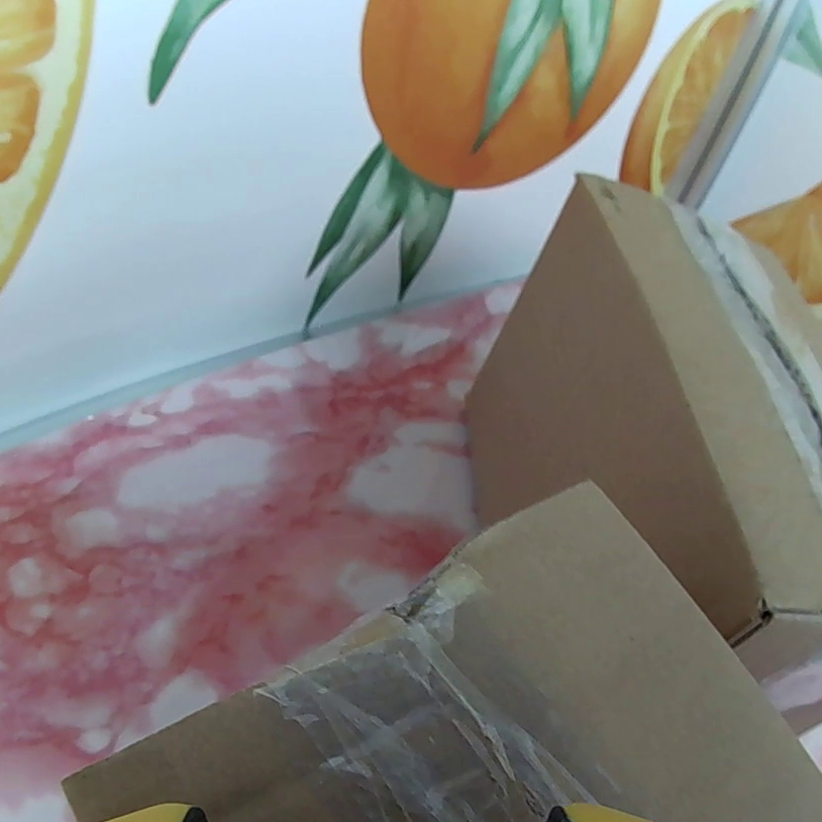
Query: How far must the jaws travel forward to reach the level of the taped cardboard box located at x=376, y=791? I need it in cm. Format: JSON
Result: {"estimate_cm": 0.9}
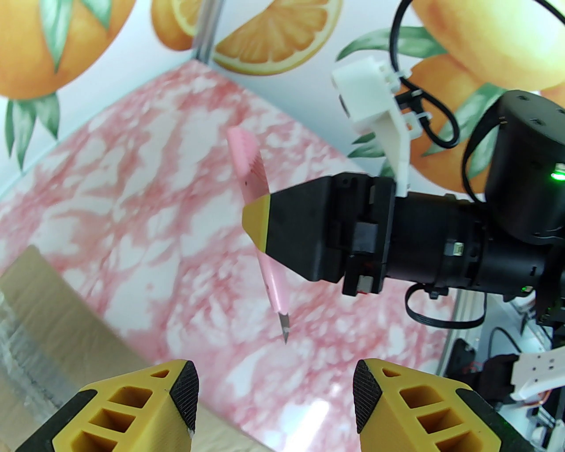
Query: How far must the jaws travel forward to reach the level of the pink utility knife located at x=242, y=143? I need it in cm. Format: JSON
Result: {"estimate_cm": 16.3}
